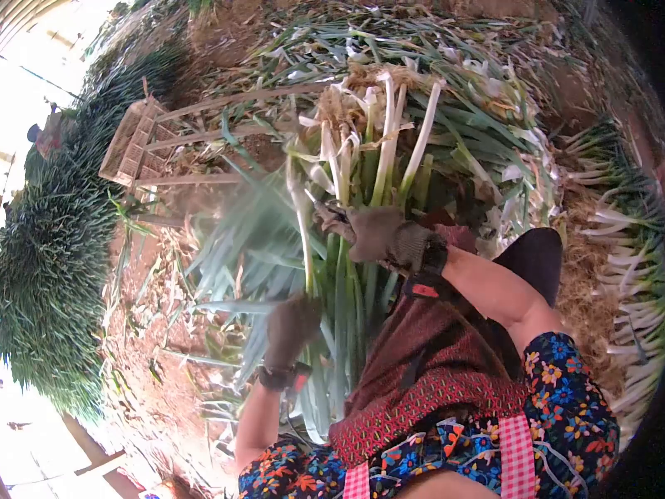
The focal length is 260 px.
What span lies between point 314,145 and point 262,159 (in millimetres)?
506

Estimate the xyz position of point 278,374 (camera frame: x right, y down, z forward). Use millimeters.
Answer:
(-82, 202, 371)

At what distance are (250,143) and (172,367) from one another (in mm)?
1175

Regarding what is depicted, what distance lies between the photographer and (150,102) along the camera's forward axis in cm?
94.9

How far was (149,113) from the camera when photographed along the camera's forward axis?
0.953 m

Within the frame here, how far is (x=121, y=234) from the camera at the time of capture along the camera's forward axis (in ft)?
3.927

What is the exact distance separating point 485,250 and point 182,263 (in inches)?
47.71

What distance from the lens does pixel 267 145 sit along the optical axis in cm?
106.6

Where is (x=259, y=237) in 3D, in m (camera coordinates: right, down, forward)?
(-0.178, -0.030, 0.607)

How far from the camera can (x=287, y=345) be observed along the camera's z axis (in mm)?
391

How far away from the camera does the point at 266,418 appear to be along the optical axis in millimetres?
331

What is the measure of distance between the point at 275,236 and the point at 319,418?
415 mm

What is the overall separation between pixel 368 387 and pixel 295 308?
204 mm

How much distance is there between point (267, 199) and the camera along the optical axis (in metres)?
0.618

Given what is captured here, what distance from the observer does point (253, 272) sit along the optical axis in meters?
0.607

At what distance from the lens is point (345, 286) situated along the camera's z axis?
0.497 m

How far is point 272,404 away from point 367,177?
510mm

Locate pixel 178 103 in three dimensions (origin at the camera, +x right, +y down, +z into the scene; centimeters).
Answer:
(-101.9, -100.5, 130.0)

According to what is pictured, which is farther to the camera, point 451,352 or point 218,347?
point 218,347
